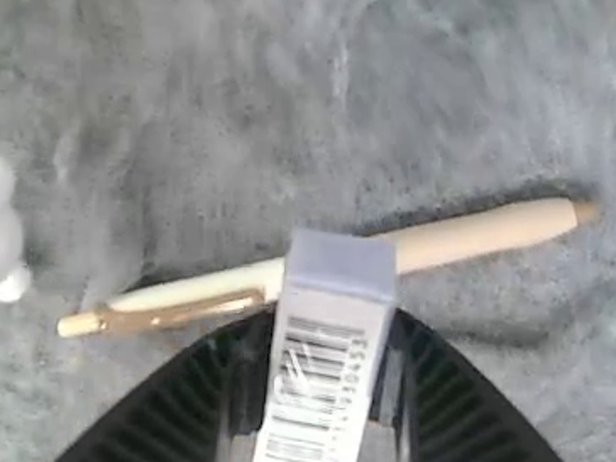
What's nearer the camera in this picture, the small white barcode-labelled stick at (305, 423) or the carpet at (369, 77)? The small white barcode-labelled stick.
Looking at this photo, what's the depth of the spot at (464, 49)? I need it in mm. 179 mm.
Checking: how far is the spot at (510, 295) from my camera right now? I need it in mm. Approximately 205 mm.
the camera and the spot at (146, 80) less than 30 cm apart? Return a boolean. true
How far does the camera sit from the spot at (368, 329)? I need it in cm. It's roughly 11.6 cm from the lens.
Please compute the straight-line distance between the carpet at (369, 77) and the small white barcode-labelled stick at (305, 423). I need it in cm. Roughly 9.1 cm.
